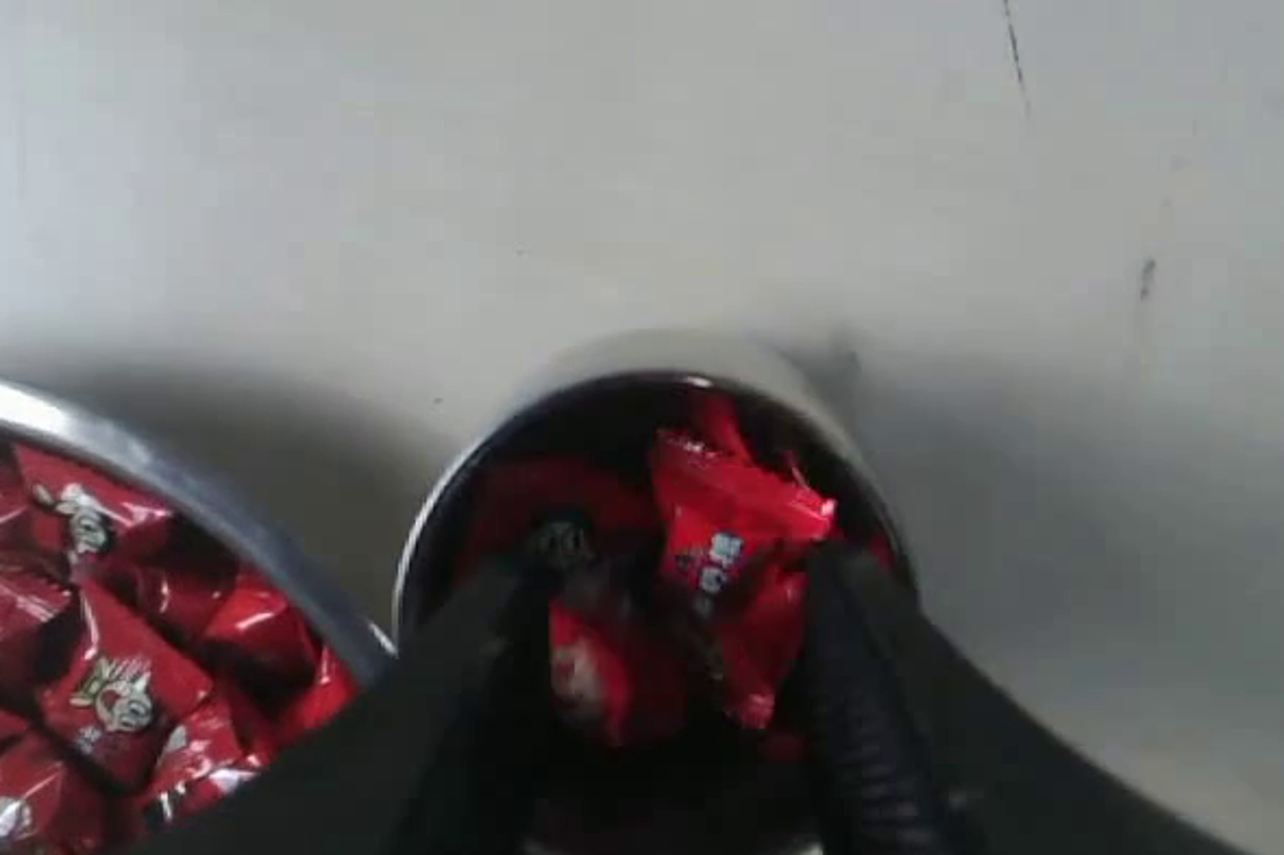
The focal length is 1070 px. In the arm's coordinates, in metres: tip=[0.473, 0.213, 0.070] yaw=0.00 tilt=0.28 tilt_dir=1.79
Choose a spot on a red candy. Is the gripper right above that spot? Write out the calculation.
Red candy: at (129, 686)
Where the gripper would land: (692, 532)
Error right in the picture: about -0.100 m
Error up in the picture: about -0.039 m
Picture right, in the arm's axes = (cos(yaw), sin(yaw)) = (cos(0.00), sin(0.00)) = (1.000, 0.000)
Picture up, in the arm's axes = (-sin(yaw), cos(yaw)) = (0.000, 1.000)
Move = error right * picture right + error up * picture up = -0.100 * (1.000, 0.000) + (-0.039) * (0.000, 1.000) = (-0.100, -0.039) m
Target = tip + move = (0.473, 0.213) + (-0.100, -0.039) = (0.373, 0.174) m
Distance to move = sqrt((-0.100)^2 + (-0.039)^2) = 0.107 m
Lined up (within 0.02 m)? 0.107 >= 0.02, so no
